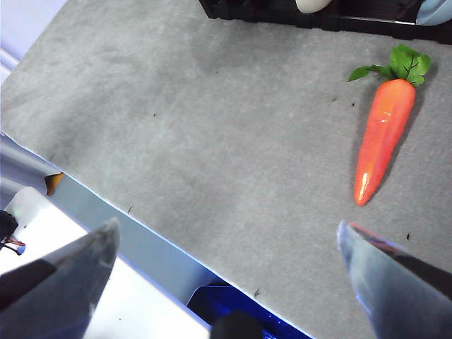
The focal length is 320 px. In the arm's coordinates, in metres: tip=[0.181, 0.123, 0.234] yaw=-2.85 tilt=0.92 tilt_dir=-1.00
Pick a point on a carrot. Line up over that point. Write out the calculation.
Carrot: at (408, 65)
Where the gripper would land: (306, 297)
Offset right in the image ≈ 0.139 m
Offset up in the image ≈ 0.227 m
Image right, in the arm's axes = (cos(yaw), sin(yaw)) = (cos(-2.85), sin(-2.85)) = (-0.958, -0.287)
Image up, in the arm's axes = (-sin(yaw), cos(yaw)) = (0.287, -0.958)
Move = offset right × image right + offset up × image up = 0.139 × (-0.958, -0.287) + 0.227 × (0.287, -0.958) = (-0.068, -0.257) m
Goal = tip + move = (0.181, 0.123) + (-0.068, -0.257) = (0.113, -0.134) m
Distance to move = √((-0.068)² + (-0.257)²) = 0.266 m
Lined up before moving (within 0.02 m)? 0.266 ≥ 0.02, so no
